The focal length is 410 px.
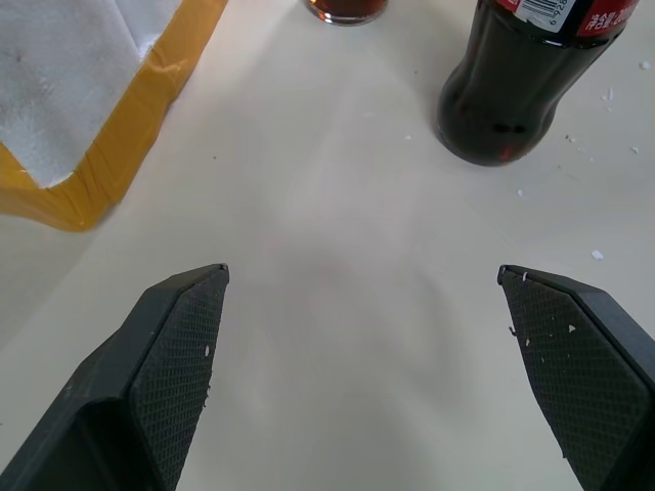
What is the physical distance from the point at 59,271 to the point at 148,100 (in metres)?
0.09

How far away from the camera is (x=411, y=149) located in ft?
0.66

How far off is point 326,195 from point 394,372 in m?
0.08

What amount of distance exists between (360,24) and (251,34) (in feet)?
0.21

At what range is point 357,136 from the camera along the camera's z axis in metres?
0.20

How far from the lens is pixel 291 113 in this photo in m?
0.21

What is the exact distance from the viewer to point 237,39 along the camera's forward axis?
231 millimetres

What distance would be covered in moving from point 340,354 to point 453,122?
0.404 feet

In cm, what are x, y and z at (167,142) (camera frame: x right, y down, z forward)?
(-7.8, -5.2, 19.6)

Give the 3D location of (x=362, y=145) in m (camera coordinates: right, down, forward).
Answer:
(0.017, -0.051, 0.200)

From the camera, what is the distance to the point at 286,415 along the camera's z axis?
142 millimetres

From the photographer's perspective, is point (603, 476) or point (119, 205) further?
point (119, 205)

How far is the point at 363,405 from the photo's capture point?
0.15 m

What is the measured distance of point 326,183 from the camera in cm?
18.9

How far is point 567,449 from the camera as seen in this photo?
0.07 m

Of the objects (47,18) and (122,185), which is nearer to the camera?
(47,18)

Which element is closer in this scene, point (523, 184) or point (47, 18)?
point (47, 18)
